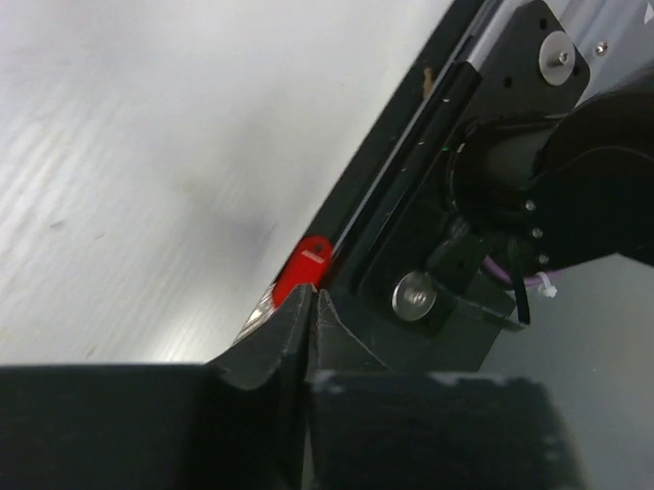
Q: Tell me whether the spot at 414,104 is closer to the camera than the spot at 171,325. (Y/N)
A: N
Q: Determine the distance from the spot at 102,138 to the spot at 184,314. (in centimetres) Roughly is fine. Leave out the unit.
A: 9
Q: Camera-to-spot at 238,308 range in centimetres? Roughly is fine. Leave out the unit.
A: 20
Q: how far apart the spot at 399,205 and the spot at 414,104
(in centimetres) Roughly is fine. Leave out the unit.
A: 6
Q: is the spot at 399,205 closer than 40 cm to the camera
(Y/N)
A: Y
Q: How much farther from the camera is the spot at 184,314 than the spot at 102,138 in centimetres? Roughly is fine. Leave out the unit.
A: 3
Q: Camera distance of the spot at 364,251 in centimetres? Roughly is fine. Leave out the unit.
A: 22
Q: What is the direct line distance between the spot at 364,251 and the spot at 238,308 in centimetres? Roughly is fine. Leave out the unit.
A: 7
